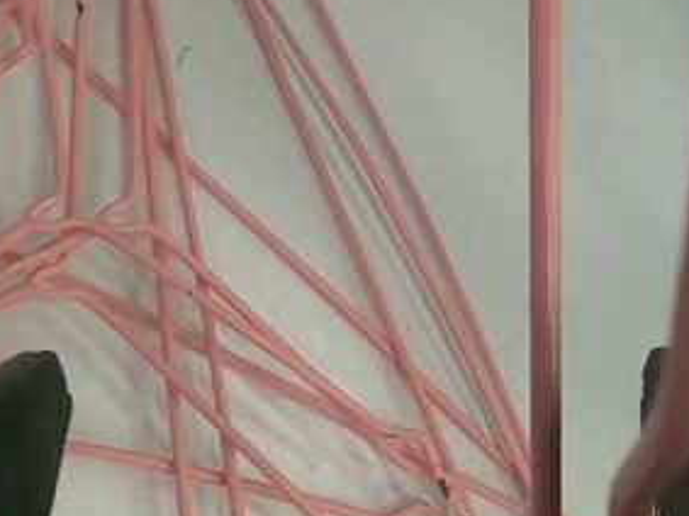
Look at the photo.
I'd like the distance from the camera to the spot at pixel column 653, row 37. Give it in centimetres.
54.7 centimetres

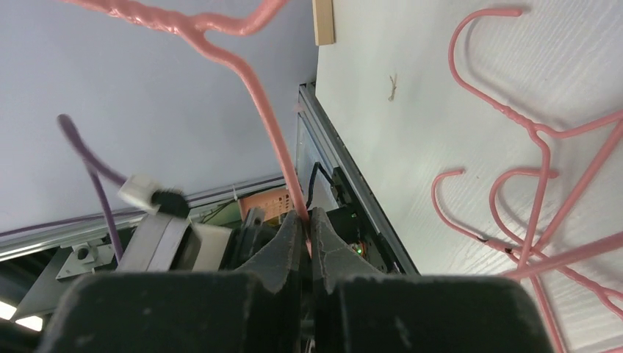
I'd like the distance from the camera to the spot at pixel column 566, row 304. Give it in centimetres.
21.4 centimetres

